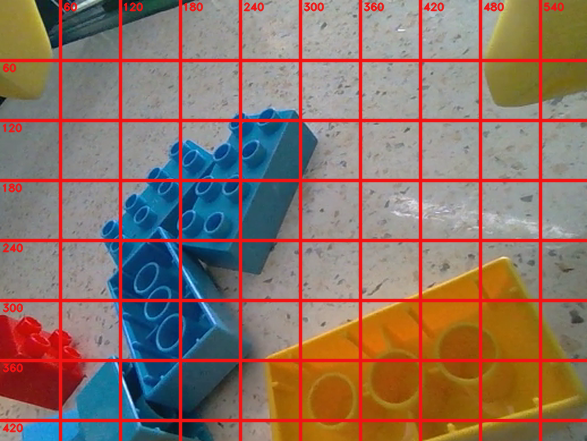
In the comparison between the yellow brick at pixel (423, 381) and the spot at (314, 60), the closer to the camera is the yellow brick at pixel (423, 381).
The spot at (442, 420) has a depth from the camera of 9 cm.
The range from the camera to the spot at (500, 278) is 9 cm.
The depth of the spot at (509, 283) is 9 cm.
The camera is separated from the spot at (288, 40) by 25 cm.
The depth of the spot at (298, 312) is 15 cm.
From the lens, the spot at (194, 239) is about 17 cm away.
